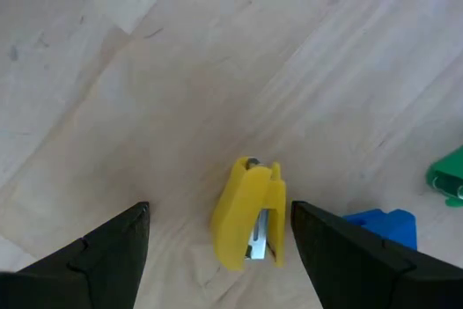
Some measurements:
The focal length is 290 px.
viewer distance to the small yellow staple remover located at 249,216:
9.6 centimeters
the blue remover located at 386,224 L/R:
right
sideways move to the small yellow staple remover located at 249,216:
0.9 centimeters to the right
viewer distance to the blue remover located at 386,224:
10.5 centimeters
